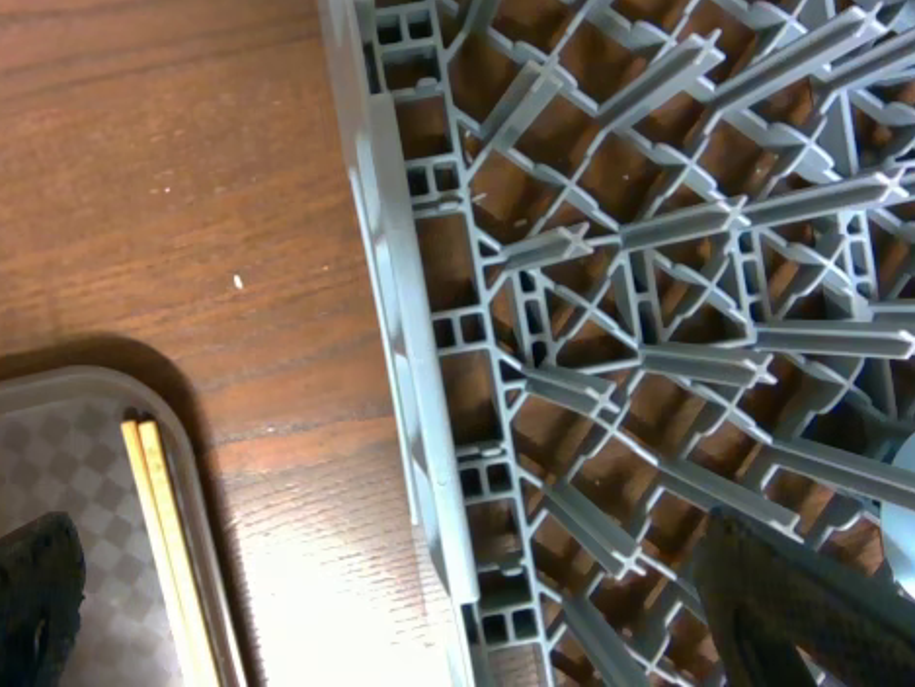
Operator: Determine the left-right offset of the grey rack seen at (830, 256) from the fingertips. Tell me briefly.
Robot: Around 19.8 centimeters right.
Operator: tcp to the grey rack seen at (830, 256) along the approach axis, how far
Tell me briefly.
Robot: About 19.3 centimeters along the axis.
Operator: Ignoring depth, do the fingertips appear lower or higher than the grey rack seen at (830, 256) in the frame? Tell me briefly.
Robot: In the frame, the fingertips appear lower than the grey rack seen at (830, 256).
